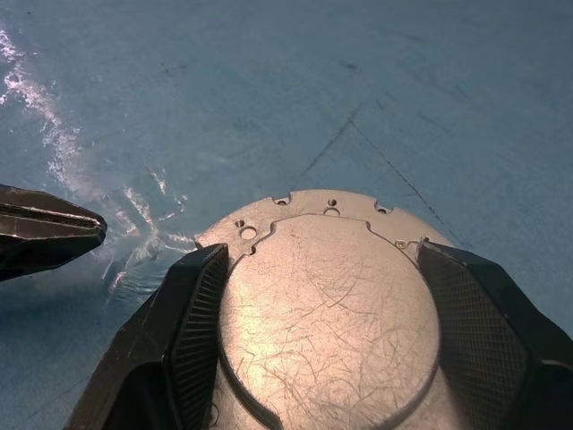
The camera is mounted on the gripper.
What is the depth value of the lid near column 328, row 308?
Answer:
8.8 cm.
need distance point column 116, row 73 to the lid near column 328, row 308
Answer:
19.6 cm.
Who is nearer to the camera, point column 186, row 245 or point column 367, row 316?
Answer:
Point column 367, row 316.
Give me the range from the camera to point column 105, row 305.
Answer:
12.8 cm.
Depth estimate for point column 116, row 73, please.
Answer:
20.9 cm.
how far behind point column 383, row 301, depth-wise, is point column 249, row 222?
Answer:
2.3 cm.
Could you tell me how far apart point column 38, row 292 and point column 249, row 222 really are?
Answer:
8.6 cm.
